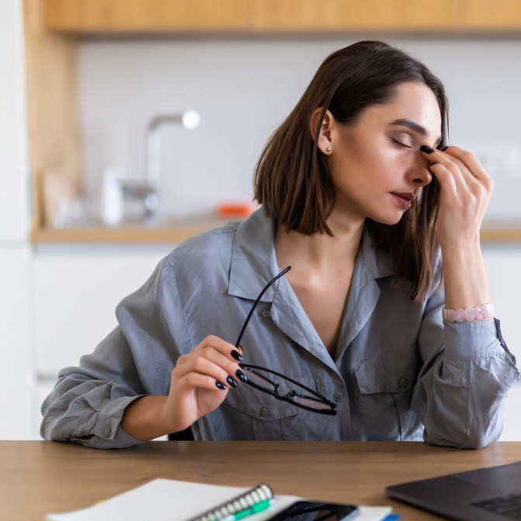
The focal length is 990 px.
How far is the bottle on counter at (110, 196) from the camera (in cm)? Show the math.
Opposite edges: (110, 167), (112, 226)
Real size: about 18.7 cm
Size in pixels = sqrt((112 - 110)^2 + (226 - 167)^2) = 59 px
Distance = focal length * real size / size in pixels = 990 * 18.7 / 59 = 313.8 cm
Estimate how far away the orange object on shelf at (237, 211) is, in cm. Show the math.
Opposite edges: (216, 210), (253, 210)
Real size: about 12.6 cm
Size in pixels = 253 - 216 = 37 px
Distance = focal length * real size / size in pixels = 990 * 12.6 / 37 = 337.1 cm
